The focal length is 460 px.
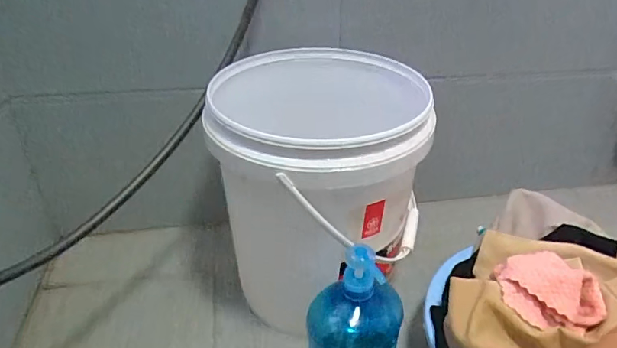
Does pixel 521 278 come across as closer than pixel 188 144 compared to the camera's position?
Yes

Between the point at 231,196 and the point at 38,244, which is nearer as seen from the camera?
the point at 231,196

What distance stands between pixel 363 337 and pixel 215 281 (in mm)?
327

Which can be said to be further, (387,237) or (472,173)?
(472,173)

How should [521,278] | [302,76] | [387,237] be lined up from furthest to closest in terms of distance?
[302,76] > [387,237] > [521,278]

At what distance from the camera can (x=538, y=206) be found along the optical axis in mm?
710

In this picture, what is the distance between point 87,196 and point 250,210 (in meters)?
0.32

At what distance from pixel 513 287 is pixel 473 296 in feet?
0.16

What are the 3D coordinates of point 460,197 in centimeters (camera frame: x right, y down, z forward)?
(34.0, 5.3, 102.5)

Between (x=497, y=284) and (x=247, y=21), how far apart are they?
1.725ft

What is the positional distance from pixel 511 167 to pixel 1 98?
94.0cm

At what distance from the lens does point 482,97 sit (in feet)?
2.85

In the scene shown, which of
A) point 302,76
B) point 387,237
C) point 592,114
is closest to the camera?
point 387,237

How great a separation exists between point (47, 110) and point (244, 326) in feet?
1.44

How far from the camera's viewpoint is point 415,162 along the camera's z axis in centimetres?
56.4

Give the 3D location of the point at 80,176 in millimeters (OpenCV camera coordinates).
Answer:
(-372, 4, 767)

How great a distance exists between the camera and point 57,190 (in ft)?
2.51

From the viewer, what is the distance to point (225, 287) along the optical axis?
2.506 feet

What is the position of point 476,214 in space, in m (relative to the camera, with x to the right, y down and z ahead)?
(0.349, 0.084, 0.951)

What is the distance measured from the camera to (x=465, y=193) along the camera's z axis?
1.02 meters

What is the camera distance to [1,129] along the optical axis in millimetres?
696

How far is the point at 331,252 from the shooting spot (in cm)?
61.8

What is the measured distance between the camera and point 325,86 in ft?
2.34
